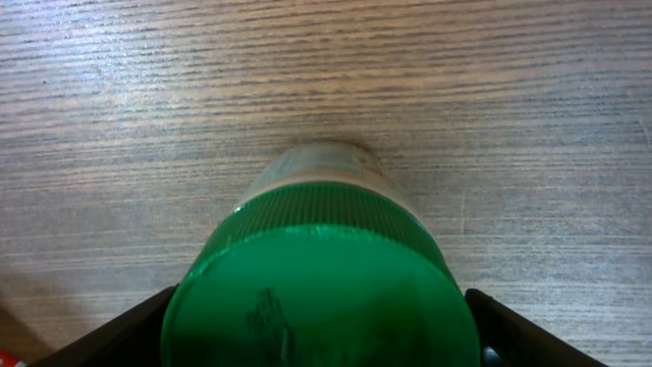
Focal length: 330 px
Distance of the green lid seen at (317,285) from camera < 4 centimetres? No.
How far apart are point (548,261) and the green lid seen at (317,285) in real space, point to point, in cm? My estimate is 13.8 centimetres.
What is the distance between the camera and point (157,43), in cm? The camera is 13.0 centimetres from point (157,43).
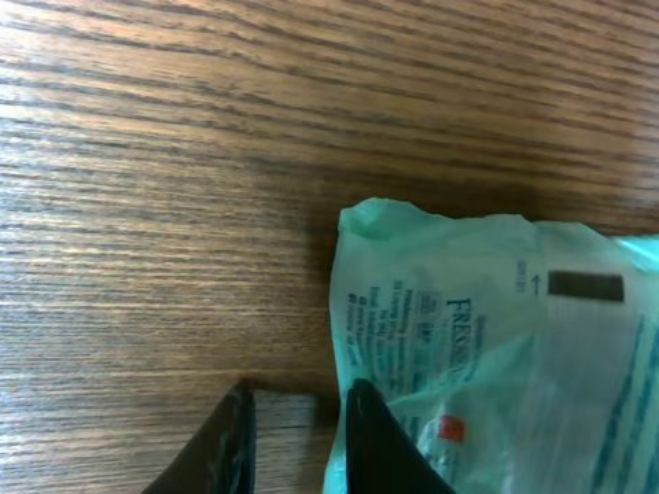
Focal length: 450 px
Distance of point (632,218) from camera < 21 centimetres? Yes.
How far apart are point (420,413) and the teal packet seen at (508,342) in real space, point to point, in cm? My estimate is 2.3 centimetres.
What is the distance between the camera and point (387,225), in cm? The camera is 9.3 centimetres from point (387,225).
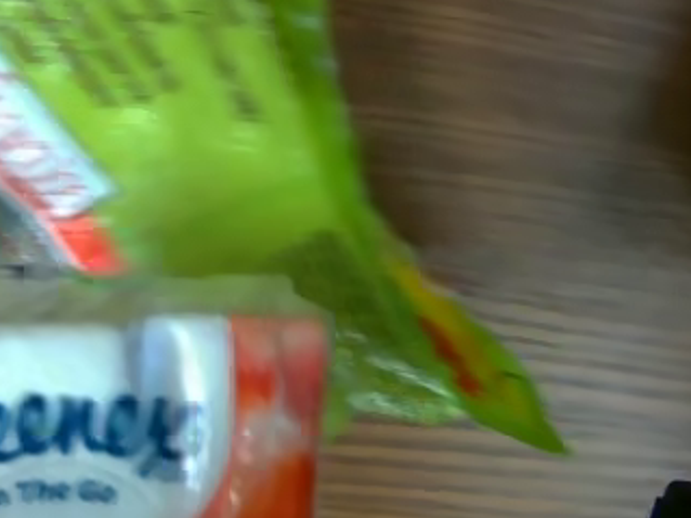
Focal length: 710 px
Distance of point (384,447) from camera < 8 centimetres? No.
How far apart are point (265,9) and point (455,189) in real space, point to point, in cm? My estimate is 5.7 centimetres.
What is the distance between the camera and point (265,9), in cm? The camera is 12.9 centimetres from point (265,9).
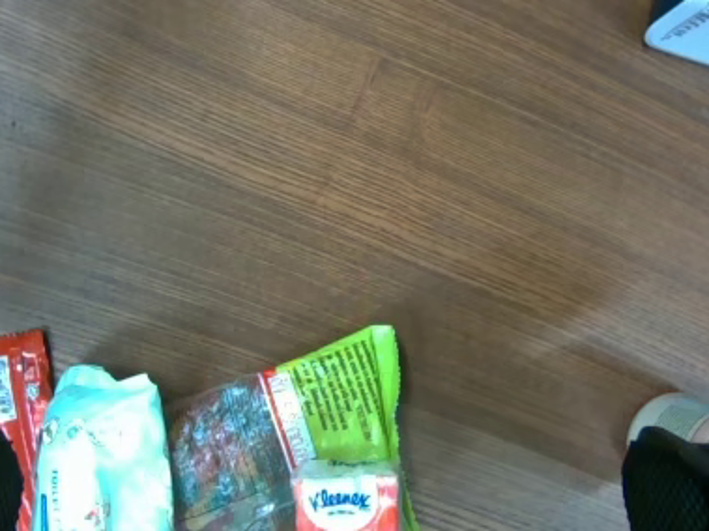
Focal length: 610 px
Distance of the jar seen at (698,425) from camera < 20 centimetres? No.
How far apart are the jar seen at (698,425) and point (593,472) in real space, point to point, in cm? My estimate is 6.7 centimetres.
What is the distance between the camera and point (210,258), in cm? The camera is 33.0 centimetres from point (210,258).
